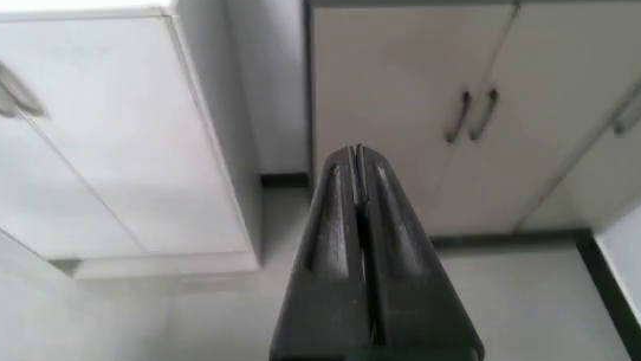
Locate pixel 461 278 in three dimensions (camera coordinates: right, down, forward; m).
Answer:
(0.434, 0.303, 1.187)

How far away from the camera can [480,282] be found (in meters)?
1.184

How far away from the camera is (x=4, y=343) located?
1.016m

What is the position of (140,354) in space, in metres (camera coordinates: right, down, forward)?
(-0.480, 0.461, 1.028)

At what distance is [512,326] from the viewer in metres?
1.158

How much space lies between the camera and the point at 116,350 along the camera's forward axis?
3.371ft

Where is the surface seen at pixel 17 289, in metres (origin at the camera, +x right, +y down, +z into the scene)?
(-0.834, 0.299, 1.067)

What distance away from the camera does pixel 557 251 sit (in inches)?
50.03

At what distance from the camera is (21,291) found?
3.495 feet

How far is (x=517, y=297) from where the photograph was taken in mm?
1190

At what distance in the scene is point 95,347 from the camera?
1026 mm

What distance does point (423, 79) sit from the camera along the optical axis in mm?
675
